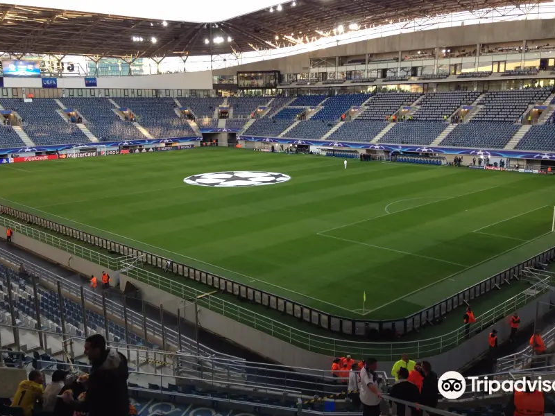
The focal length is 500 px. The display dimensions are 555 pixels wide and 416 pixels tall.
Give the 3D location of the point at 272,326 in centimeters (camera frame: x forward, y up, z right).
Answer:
(1613, -380, -17)

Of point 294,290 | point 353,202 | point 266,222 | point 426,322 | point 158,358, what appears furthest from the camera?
point 353,202

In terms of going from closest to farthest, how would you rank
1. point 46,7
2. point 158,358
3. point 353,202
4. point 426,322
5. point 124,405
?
point 124,405 < point 158,358 < point 426,322 < point 353,202 < point 46,7

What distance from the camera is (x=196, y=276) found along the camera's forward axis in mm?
20450

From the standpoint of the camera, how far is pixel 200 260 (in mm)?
22889

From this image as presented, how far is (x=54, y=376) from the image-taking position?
22.4ft

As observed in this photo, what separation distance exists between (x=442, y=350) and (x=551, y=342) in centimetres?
304

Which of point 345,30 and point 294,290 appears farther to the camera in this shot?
point 345,30

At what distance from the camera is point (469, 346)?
50.2ft

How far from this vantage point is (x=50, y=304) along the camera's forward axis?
54.1 ft

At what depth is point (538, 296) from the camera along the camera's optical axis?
1808 centimetres

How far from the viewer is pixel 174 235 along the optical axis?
26.9m

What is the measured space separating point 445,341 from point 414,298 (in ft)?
10.2

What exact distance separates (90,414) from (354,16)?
67.7m

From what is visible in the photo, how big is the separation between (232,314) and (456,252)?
37.8ft

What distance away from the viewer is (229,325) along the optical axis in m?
17.0

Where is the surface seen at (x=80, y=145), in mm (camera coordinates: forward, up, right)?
(66344, 8170, -25882)

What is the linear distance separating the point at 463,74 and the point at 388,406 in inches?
2481

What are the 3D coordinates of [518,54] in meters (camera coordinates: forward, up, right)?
(59.58, 18.29, 28.70)

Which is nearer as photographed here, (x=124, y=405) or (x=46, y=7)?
(x=124, y=405)

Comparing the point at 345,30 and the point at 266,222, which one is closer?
the point at 266,222

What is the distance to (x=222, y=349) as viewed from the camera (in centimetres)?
1644

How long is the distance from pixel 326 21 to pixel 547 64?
27914 millimetres
